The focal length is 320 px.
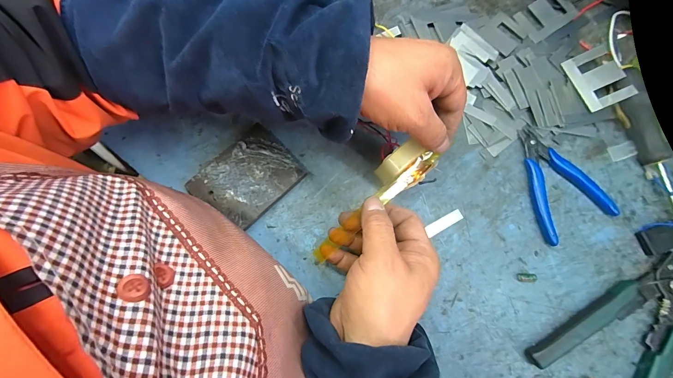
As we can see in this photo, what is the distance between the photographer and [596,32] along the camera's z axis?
15.14 inches

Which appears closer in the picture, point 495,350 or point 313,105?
point 313,105

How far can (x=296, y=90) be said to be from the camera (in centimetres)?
21.8

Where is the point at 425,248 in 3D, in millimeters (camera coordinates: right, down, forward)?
(74, 49, 263)

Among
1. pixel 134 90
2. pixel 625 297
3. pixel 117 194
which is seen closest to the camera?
pixel 117 194

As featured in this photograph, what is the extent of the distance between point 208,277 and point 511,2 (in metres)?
0.459

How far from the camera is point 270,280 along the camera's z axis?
242mm

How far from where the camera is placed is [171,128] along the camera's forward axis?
365mm

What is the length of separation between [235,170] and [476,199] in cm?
26.2

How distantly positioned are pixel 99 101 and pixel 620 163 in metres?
0.518

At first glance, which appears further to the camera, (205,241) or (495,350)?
(495,350)

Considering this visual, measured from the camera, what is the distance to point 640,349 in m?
0.309

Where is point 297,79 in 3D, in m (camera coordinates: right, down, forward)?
(-0.025, -0.072, 0.208)

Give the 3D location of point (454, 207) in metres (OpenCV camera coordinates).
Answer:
(0.128, 0.020, 0.343)

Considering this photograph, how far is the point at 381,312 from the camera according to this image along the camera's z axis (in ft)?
0.731

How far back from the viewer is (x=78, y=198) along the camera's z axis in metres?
0.185

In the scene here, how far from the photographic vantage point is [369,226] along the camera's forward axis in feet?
0.848

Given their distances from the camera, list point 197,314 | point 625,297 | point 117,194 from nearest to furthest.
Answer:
point 197,314
point 117,194
point 625,297

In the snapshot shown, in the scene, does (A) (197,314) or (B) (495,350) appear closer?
(A) (197,314)

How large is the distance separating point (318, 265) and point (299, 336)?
3.57 inches

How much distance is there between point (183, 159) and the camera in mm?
359

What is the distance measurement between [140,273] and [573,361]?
38.7cm

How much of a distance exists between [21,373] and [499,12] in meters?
0.502
